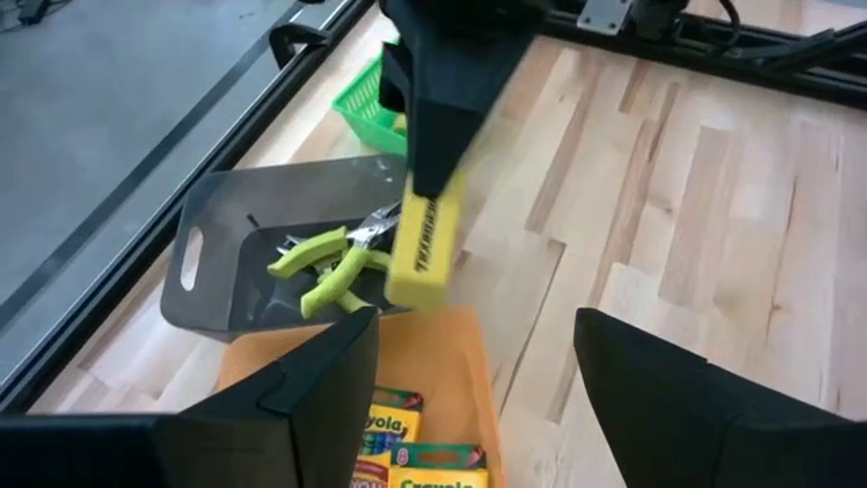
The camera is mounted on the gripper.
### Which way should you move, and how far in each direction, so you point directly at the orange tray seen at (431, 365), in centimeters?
left: 1.6 and down: 15.2

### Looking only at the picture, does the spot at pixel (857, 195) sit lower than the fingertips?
no

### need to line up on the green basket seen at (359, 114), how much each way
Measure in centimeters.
left: 9.4 and up: 3.2

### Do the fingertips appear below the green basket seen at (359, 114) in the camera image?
yes

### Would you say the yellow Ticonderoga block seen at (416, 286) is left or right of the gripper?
left

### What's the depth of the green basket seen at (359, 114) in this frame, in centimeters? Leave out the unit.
46.4

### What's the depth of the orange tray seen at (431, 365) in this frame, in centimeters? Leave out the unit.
35.2

